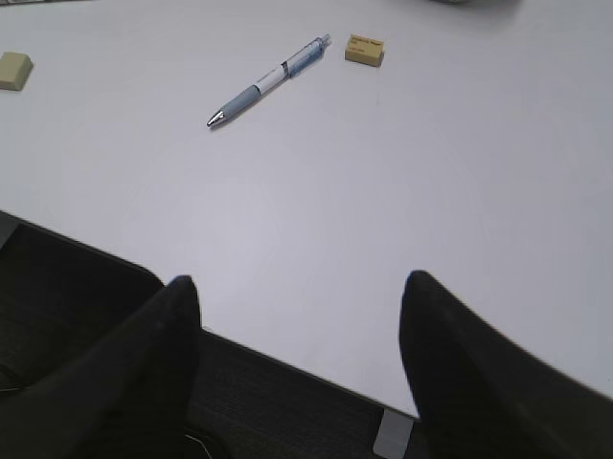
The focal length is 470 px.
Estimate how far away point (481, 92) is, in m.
0.421
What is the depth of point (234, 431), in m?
0.995
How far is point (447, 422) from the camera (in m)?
0.092
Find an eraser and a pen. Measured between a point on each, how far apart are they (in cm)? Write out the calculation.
Eraser: pixel (362, 50), depth ≈ 42.5 cm
Pen: pixel (311, 52), depth ≈ 42.6 cm
Offset in the image plane ≈ 4.6 cm
Depth offset = 42.6 − 42.5 = 0.1 cm
Straight-line distance = √(offset in the image plane² + depth offset²) = √(4.6² + 0.1²) = 4.6 cm
